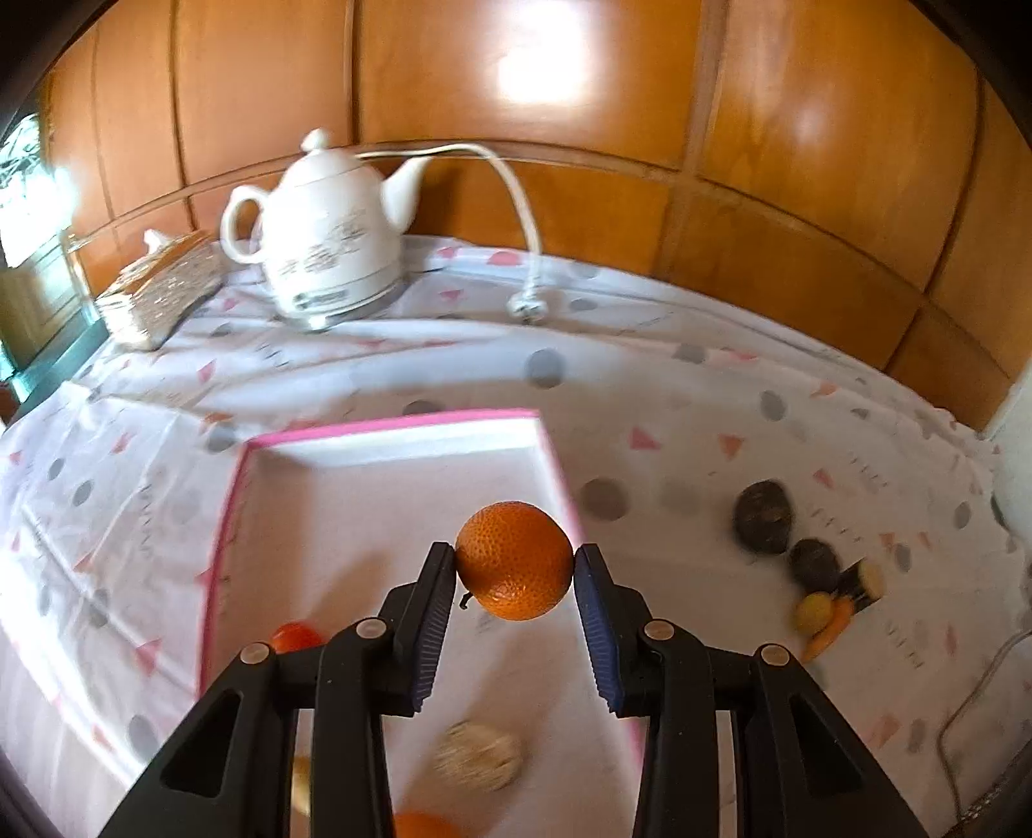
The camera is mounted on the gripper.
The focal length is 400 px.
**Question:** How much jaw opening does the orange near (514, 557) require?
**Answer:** 3.3 cm.

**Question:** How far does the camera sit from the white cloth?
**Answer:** 30.9 cm.

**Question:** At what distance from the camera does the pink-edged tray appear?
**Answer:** 21.2 cm.

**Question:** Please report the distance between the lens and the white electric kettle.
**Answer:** 28.6 cm.

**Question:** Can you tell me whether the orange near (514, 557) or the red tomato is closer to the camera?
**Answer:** The orange.

